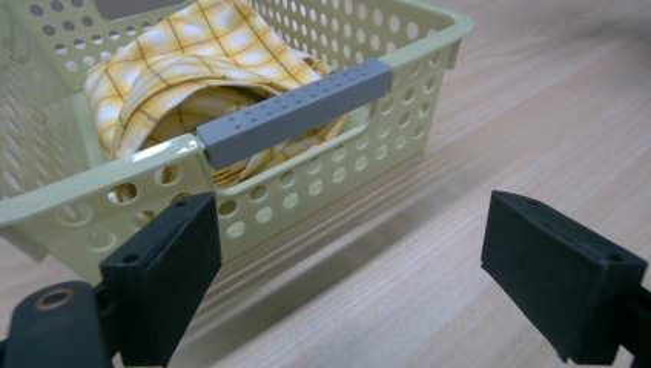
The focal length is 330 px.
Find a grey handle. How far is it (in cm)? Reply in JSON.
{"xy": [235, 135], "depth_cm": 10.8}
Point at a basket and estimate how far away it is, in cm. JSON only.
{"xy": [66, 220], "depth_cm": 10.5}
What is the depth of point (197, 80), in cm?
17.1
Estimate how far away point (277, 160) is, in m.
0.212
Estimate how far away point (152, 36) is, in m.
0.263
